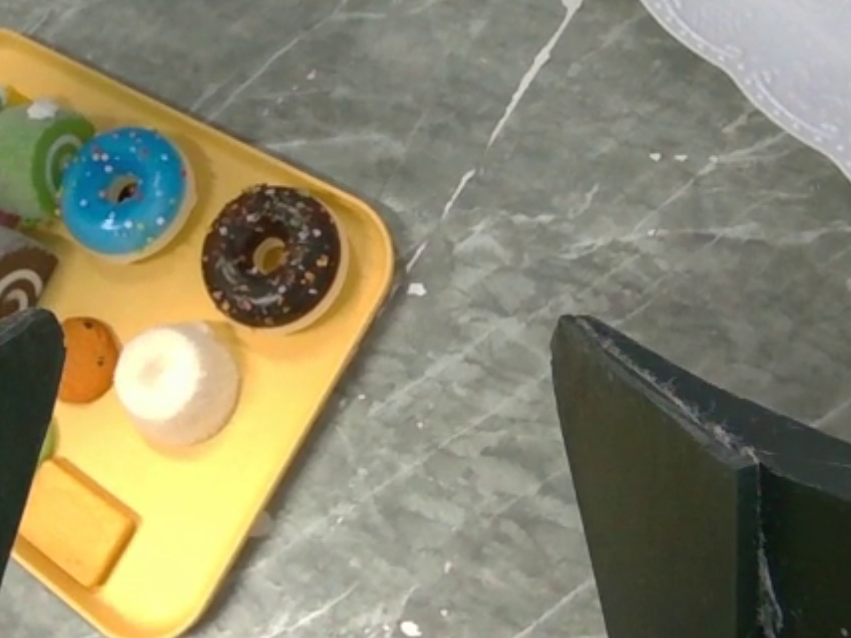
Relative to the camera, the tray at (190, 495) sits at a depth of 15 in.
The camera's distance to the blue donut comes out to 17 in.
